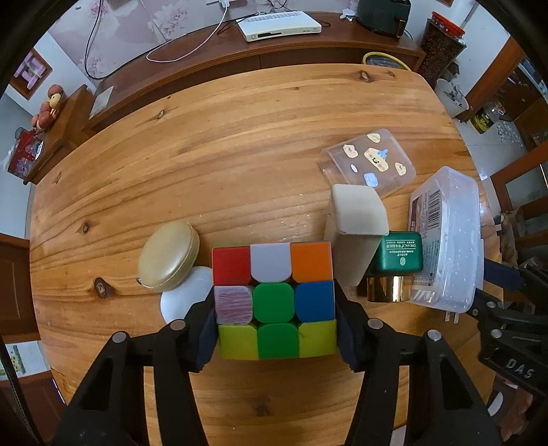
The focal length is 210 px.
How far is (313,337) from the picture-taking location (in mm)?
79

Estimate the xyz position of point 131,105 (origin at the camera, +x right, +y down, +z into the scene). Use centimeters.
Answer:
(-61.1, -52.4, 62.1)

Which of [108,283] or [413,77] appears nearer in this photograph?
[108,283]

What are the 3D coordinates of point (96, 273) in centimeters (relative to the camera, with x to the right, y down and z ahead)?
(-17.3, 4.3, 14.5)

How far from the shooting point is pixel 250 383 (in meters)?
0.125

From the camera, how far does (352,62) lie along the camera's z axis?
0.690 metres

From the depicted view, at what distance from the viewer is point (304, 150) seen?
0.157 m

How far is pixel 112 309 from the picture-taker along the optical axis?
13.8 centimetres

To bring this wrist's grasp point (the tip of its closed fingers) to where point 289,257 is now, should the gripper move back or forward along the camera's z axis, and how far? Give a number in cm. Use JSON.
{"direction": "back", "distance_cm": 4.4}

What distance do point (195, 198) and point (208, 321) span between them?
103 mm

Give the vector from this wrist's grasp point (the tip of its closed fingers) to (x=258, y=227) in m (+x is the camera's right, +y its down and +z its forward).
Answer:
(-0.011, -0.036, 0.016)

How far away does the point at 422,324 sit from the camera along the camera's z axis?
127mm

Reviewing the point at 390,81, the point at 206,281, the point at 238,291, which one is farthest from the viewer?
the point at 390,81

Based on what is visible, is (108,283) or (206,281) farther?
(108,283)

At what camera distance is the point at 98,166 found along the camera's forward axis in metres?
0.167

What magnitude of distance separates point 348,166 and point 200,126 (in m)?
0.133

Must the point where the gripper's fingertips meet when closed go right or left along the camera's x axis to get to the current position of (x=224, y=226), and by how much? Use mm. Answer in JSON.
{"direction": "left", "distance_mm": 36}

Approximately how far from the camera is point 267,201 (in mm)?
150

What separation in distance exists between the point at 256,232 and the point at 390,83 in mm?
225

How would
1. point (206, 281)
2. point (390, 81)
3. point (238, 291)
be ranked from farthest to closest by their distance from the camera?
point (390, 81), point (206, 281), point (238, 291)

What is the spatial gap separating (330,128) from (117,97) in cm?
96.0

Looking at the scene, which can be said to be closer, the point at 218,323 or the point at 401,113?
the point at 218,323

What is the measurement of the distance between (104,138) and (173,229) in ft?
0.602

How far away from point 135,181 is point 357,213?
18.3 centimetres

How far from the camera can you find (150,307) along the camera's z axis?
0.138 metres

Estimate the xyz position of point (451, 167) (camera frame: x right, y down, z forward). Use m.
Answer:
(0.178, -0.063, 0.150)

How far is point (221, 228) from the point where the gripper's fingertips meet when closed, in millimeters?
55
